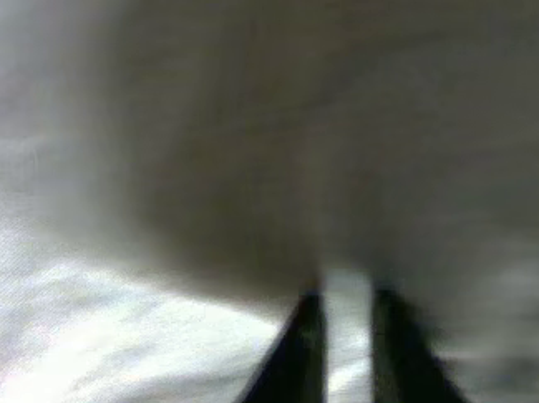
### You're looking through the wrist camera. How would you move to aim straight at the grey garment @ (471, 70)? Reply in plain English.
Move 1.9 cm right and 4.7 cm up.

### How far back from the lens is the grey garment @ (471, 70)? Reply in plain English.
It's 7.9 cm away.

